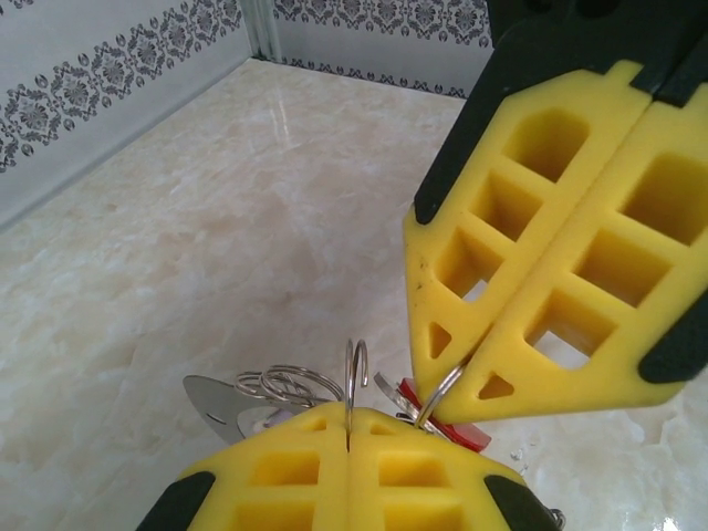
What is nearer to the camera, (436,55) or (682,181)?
(682,181)

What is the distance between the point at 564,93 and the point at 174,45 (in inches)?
27.74

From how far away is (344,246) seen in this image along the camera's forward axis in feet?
1.392

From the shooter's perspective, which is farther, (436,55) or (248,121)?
(436,55)

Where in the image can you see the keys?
[216, 404]

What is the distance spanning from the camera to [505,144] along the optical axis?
7.3cm

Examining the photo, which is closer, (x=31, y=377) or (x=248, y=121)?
(x=31, y=377)

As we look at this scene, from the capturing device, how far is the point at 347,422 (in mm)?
82

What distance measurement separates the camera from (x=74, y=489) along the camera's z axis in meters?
0.295

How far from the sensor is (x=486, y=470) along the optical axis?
0.214 ft

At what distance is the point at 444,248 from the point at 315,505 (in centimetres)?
4.6

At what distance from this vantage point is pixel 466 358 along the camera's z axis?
77mm

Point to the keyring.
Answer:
[355, 345]

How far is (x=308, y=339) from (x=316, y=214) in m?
0.152

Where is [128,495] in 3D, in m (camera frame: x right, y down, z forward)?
(-0.147, 0.152, 0.290)

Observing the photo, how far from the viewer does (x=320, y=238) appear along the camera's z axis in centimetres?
43.4

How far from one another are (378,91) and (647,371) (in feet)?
2.023

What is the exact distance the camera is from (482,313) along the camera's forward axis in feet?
0.244

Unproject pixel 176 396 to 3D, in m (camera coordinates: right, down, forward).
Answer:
(-0.131, 0.098, 0.334)
